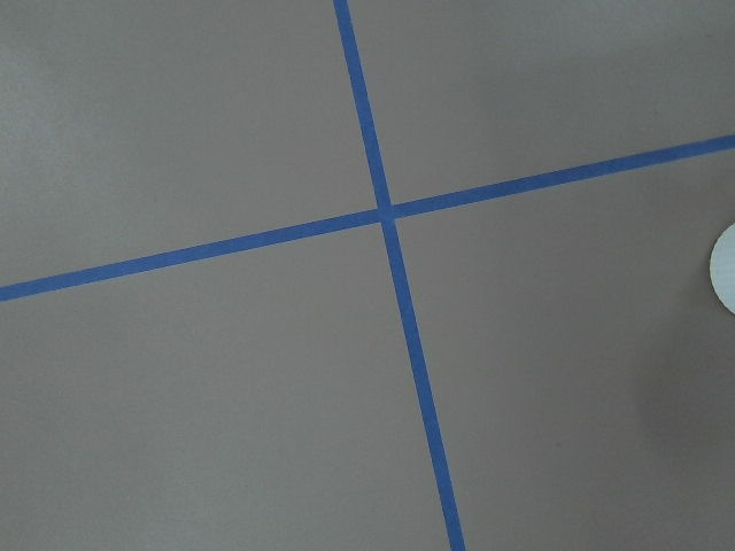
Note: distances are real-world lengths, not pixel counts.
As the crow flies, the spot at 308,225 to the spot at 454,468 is 199 millimeters.
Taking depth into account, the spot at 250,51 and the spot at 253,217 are 122 millimeters apart.
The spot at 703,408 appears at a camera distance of 375 millimeters.
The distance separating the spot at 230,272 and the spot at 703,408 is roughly 348 millimeters.
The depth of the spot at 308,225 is 380 millimeters.
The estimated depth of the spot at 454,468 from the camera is 373 millimeters.
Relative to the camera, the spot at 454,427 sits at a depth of 374 millimeters.
